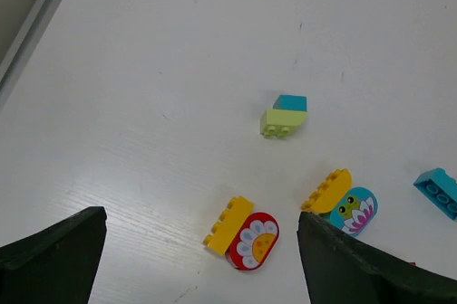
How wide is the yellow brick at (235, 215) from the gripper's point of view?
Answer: The real width of the yellow brick at (235, 215) is roughly 0.023m.
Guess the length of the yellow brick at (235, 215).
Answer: Tip to tip, the yellow brick at (235, 215) measures about 0.063m.
